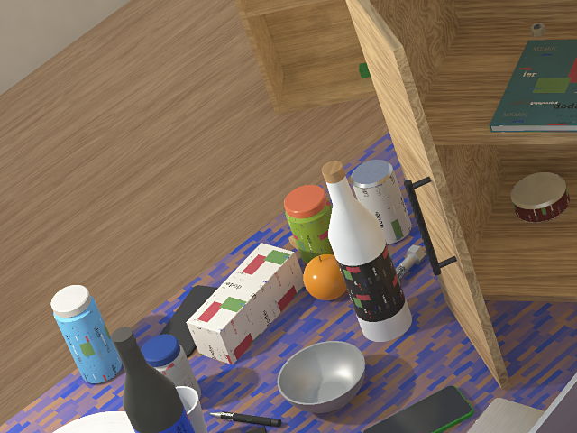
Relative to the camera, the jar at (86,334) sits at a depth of 362 centimetres.
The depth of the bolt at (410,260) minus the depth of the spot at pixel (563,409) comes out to 60 centimetres.
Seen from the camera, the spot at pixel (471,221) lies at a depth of 364 centimetres.
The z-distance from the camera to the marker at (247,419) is 351 centimetres.
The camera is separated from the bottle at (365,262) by 347 centimetres.
